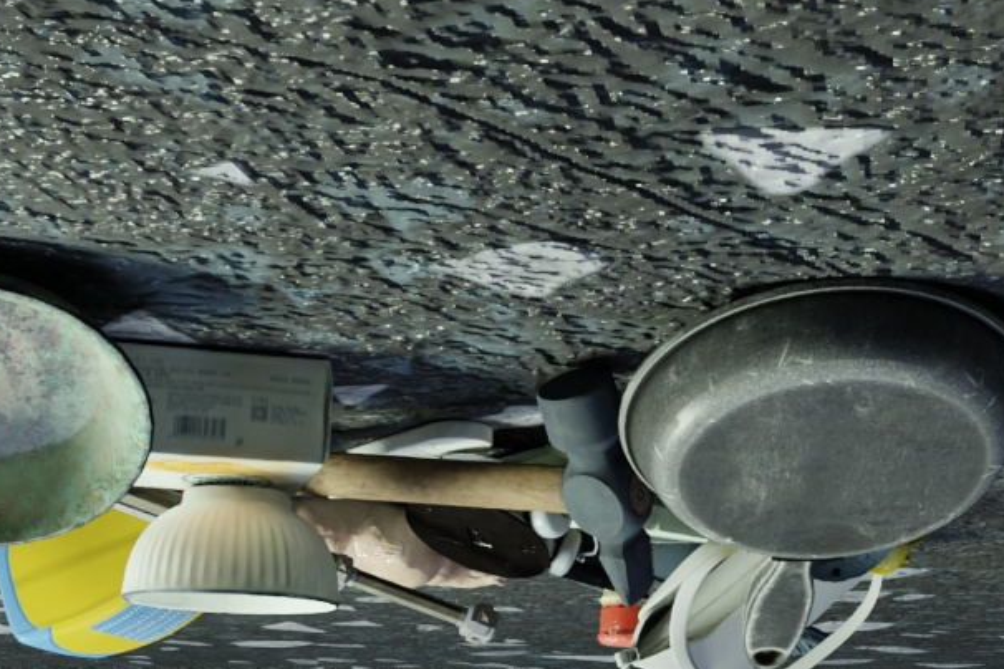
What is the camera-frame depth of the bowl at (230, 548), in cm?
83.2
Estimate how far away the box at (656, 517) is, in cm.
104.2
